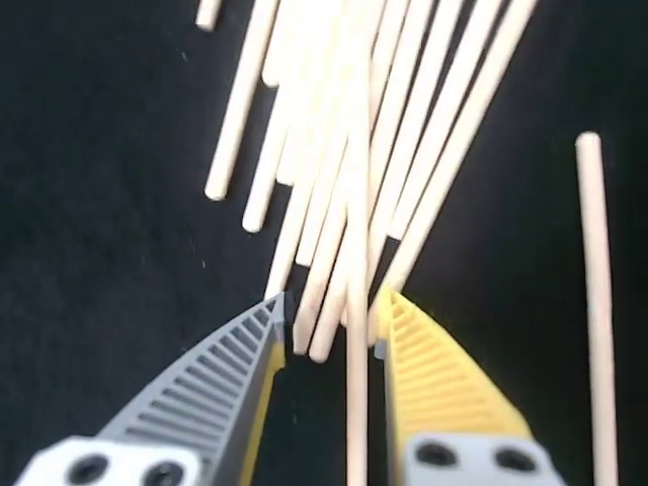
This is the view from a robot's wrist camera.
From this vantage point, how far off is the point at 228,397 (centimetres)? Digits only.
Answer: 9.2
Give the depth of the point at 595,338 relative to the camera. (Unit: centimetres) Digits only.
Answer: 13.3
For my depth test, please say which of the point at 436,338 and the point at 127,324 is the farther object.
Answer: point at 127,324
